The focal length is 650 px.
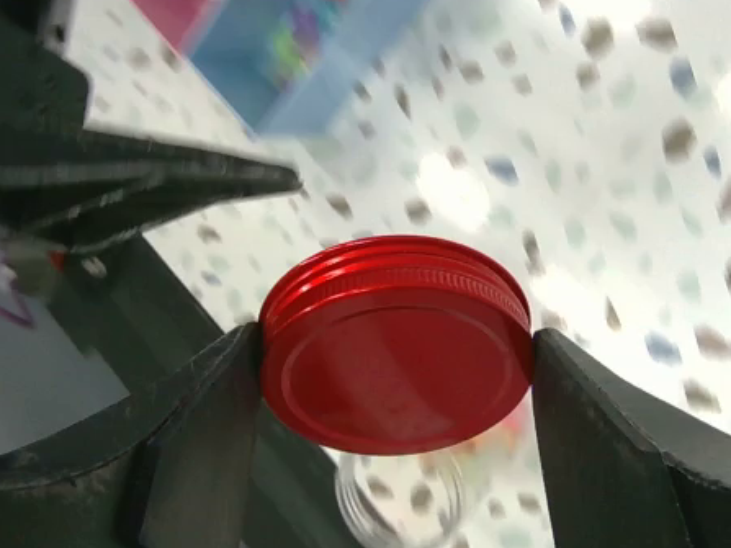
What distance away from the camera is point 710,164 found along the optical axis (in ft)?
1.05

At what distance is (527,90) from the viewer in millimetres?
363

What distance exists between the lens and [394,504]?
44.4cm

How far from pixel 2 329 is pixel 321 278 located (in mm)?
610

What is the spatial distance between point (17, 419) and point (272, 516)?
1.003 ft

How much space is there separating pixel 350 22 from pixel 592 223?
0.565 ft

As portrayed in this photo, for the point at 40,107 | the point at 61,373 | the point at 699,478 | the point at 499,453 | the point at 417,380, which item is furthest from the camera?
the point at 61,373

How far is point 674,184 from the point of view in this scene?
331mm

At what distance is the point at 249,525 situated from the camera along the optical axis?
0.50m

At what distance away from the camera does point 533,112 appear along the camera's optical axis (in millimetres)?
362

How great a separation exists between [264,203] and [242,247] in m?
0.04

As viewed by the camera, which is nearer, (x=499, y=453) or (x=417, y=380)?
(x=417, y=380)

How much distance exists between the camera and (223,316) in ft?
1.64

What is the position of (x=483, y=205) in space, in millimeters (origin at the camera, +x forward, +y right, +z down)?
(385, 71, -42)

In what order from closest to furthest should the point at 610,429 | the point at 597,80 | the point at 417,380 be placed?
the point at 610,429 < the point at 417,380 < the point at 597,80

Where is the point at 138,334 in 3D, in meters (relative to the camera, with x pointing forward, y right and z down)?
(0.539, -0.185, 0.049)

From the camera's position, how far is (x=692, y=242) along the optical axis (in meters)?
0.33

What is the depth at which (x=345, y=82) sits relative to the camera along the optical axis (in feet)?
1.30

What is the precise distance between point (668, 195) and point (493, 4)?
0.15 meters

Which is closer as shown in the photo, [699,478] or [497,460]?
[699,478]

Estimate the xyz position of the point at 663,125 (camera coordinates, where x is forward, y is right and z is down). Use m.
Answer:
(0.330, 0.158, -0.079)

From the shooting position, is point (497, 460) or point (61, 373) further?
point (61, 373)

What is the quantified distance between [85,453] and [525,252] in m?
0.33
